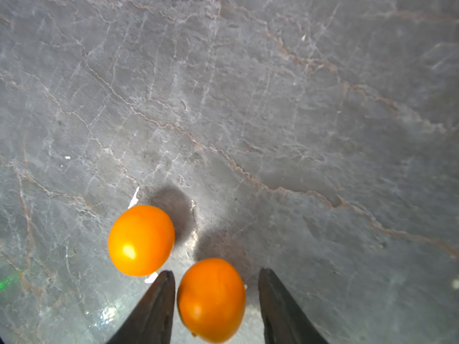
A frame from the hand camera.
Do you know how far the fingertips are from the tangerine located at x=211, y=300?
1.3cm.
